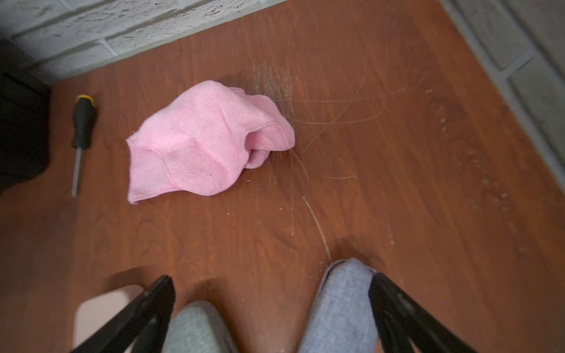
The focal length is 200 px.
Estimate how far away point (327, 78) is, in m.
0.28
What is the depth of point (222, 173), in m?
0.24
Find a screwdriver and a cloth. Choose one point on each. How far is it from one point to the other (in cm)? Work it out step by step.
Screwdriver: pixel (85, 112), depth ≈ 32.3 cm
Cloth: pixel (218, 130), depth ≈ 22.9 cm
Gap in the image plane ≈ 25.0 cm
Depth gap = 32.3 - 22.9 = 9.4 cm
Distance = √(gap in the image plane² + depth gap²) = √(25.0² + 9.4²) = 26.7 cm
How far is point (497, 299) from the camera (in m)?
0.19
